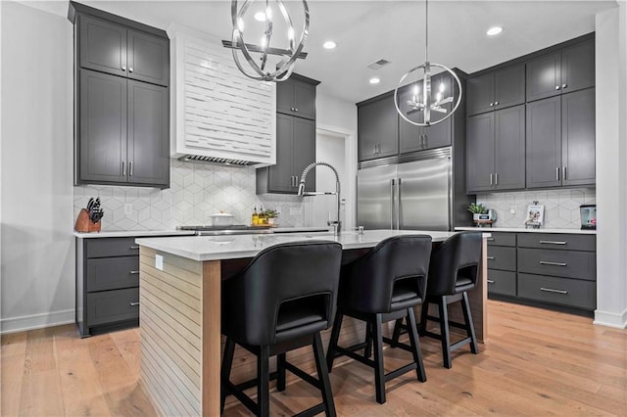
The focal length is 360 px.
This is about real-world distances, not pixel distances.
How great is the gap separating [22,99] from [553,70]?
5286 millimetres

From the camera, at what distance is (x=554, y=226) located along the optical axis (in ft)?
14.0

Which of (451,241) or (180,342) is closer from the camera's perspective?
(180,342)

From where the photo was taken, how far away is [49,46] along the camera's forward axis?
3.32m

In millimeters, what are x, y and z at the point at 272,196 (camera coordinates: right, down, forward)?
(-546, -164, 4867)

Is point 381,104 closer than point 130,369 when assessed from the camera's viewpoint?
No

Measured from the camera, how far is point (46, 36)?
10.8ft

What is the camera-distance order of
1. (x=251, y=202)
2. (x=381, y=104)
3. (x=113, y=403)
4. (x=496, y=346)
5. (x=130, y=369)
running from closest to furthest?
(x=113, y=403), (x=130, y=369), (x=496, y=346), (x=251, y=202), (x=381, y=104)

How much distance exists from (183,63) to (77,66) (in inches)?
36.0

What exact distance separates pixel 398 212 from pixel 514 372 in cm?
304

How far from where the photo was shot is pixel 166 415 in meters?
1.76

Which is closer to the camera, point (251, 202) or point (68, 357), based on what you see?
point (68, 357)

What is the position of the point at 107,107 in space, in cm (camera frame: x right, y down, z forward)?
(-190, -93, 333)

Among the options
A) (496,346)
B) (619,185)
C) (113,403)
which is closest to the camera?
(113,403)

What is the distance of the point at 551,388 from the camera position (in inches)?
82.9

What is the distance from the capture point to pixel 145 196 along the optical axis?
12.5ft

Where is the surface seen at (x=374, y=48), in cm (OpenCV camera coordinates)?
(68, -178, 403)

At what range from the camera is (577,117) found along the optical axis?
3.80 meters

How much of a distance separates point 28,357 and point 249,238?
186 cm

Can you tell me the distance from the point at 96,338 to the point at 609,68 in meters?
5.13

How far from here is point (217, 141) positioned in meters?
3.87

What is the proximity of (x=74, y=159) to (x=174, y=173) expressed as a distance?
954mm

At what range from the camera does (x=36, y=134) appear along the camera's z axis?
3.24 meters
